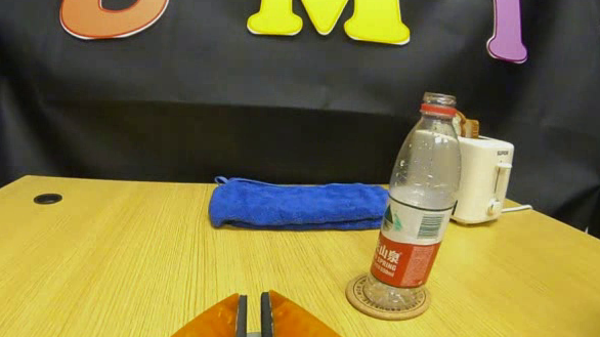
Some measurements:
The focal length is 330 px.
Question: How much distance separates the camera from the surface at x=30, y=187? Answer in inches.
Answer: About 18.9 in.

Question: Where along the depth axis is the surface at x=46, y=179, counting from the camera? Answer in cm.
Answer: About 54.4 cm.

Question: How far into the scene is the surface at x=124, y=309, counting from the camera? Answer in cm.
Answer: About 23.9 cm.

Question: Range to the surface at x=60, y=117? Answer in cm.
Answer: About 55.6 cm.

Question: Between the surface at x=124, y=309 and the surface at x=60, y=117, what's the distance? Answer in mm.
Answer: About 547 mm.

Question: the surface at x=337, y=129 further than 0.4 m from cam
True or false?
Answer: True.

